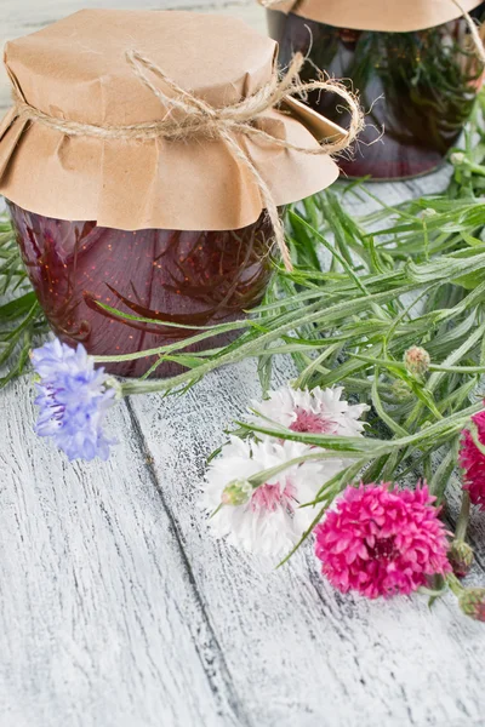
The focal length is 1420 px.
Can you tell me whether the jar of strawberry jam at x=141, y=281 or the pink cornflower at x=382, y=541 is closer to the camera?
That would be the pink cornflower.

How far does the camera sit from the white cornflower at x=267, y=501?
43.7 centimeters, roughly.

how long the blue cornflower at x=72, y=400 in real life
3.7 centimeters or so.

